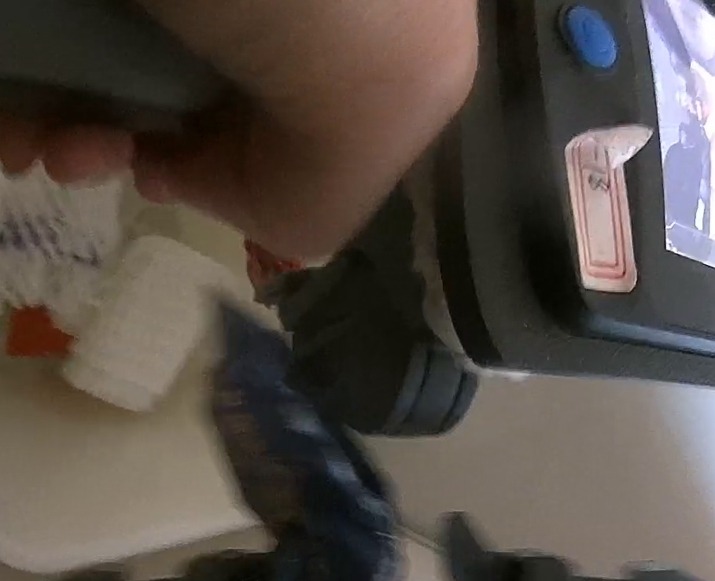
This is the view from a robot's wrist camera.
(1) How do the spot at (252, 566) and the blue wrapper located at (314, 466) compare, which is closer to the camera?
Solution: The spot at (252, 566).
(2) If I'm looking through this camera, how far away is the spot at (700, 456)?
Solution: 25.7 cm.
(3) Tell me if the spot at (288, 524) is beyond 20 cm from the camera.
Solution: No.
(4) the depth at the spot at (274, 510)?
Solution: 11.7 cm.
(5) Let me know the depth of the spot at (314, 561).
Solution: 10.7 cm.
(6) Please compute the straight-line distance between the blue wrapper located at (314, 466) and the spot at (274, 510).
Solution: 1.4 cm.
